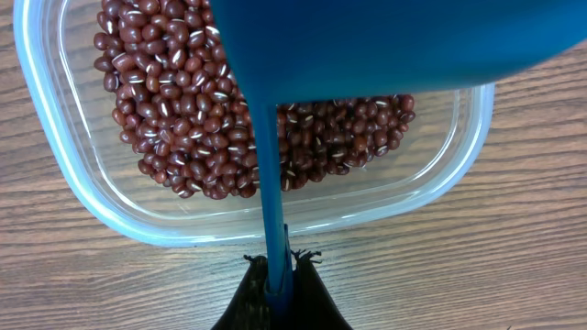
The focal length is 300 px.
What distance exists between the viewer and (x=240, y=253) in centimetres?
20.2

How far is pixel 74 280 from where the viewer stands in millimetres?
204

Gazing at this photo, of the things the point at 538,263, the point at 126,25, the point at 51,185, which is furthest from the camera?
the point at 538,263

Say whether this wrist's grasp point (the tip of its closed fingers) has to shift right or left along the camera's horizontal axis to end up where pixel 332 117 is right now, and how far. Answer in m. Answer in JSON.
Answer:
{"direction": "right", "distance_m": 0.019}

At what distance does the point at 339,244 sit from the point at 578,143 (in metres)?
0.166

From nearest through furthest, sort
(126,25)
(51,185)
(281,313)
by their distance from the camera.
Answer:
(281,313) < (126,25) < (51,185)

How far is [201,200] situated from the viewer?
18.8 centimetres

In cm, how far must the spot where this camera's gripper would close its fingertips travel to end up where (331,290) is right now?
13.4

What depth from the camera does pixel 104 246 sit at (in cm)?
19.7

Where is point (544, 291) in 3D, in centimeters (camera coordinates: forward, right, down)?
(21.9, 18.8, 9.5)

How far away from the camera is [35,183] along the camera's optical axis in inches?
7.24

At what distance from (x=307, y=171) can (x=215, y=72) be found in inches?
2.27

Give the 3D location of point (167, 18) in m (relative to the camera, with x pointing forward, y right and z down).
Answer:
(0.108, -0.045, -0.053)

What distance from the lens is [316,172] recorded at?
0.136 m

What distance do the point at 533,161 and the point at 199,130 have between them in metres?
0.208

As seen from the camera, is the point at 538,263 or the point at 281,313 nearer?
the point at 281,313

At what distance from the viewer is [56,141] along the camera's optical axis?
0.104 metres

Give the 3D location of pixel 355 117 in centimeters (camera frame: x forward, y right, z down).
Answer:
(13.7, 3.0, -2.1)

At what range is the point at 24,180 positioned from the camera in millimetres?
183

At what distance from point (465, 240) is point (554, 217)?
0.063 metres

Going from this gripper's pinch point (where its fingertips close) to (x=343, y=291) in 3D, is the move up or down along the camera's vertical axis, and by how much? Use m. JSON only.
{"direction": "down", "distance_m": 0.057}

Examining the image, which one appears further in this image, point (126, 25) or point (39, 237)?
point (39, 237)

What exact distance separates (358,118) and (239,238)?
0.074m

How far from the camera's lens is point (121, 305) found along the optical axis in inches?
8.27

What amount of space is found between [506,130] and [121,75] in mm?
215

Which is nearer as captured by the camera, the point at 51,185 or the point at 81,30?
the point at 81,30

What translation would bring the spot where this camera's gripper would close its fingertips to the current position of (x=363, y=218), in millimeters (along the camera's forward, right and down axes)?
(22, 29, -13)
